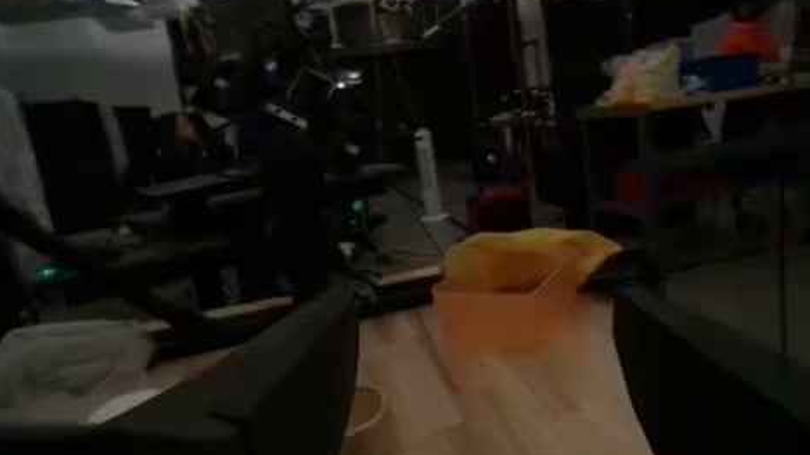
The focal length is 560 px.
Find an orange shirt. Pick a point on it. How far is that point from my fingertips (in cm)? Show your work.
Where the fingertips would meet: pixel (497, 306), depth ≈ 10.9 cm
Orange shirt: pixel (746, 40), depth ≈ 339.0 cm
Ahead = object depth - fingertip depth = 339.0 - 10.9 = 328.1 cm
Right of the fingertips ≈ 183.4 cm
Down from the fingertips ≈ -105.3 cm
Total distance = √(ahead² + right² + down²) = √(328.1² + 183.4² + (-105.3)²) = 390.4 cm
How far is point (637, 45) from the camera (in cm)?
345.8
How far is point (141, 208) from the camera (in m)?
1.38
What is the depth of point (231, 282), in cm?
113.4
